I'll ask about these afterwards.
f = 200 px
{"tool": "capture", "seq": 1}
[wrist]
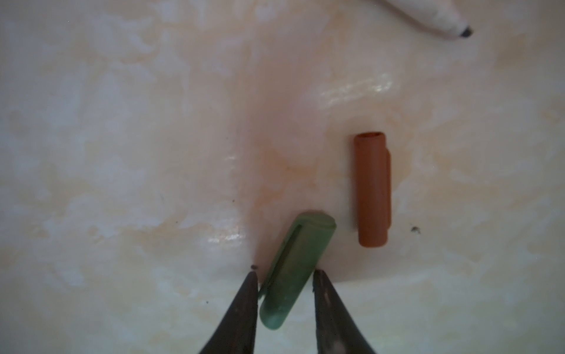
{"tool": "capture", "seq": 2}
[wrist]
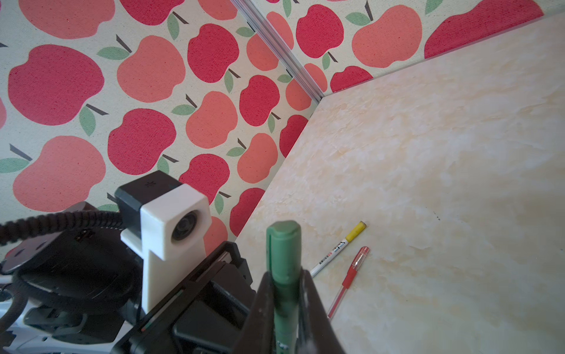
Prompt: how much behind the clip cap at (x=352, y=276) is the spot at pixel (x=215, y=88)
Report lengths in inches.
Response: 13.7 in

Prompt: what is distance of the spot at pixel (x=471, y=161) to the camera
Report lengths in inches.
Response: 11.1 in

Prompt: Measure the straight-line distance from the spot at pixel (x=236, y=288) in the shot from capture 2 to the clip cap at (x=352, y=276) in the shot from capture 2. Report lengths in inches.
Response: 8.9 in

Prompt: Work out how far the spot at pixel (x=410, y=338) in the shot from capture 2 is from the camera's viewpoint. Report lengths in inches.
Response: 8.9 in

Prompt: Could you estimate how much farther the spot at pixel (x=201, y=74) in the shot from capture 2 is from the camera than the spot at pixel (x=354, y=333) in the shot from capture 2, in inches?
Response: 14.4 in

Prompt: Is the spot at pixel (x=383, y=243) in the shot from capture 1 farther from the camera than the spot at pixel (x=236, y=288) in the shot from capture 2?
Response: no

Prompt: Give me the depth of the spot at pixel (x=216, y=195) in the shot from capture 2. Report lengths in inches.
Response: 26.8 in

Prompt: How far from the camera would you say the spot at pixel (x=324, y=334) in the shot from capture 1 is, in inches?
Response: 2.9 in

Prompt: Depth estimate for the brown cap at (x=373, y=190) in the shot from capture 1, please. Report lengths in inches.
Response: 2.9 in

